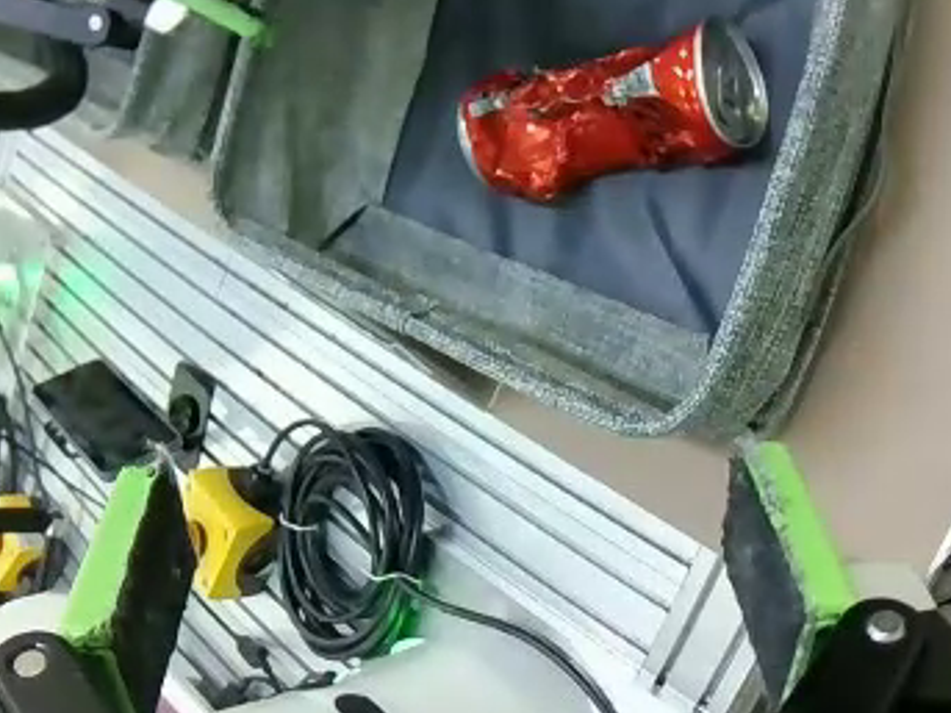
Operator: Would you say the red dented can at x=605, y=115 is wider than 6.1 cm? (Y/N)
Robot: N.
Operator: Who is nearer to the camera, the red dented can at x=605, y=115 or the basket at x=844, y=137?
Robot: The basket.
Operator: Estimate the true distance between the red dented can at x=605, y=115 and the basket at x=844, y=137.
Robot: About 0.105 m.
